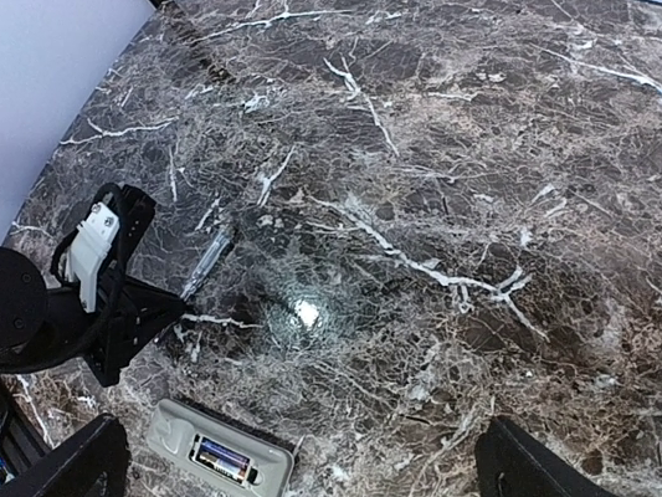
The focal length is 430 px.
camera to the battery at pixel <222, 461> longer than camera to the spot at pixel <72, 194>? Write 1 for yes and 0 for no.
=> 0
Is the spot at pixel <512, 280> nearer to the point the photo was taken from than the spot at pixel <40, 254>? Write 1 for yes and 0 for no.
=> 1
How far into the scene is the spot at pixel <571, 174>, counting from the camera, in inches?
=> 11.9 inches
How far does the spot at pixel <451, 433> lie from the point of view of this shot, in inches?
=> 10.4 inches
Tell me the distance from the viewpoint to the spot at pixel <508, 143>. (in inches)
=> 13.1 inches
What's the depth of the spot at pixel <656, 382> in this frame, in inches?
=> 8.8 inches
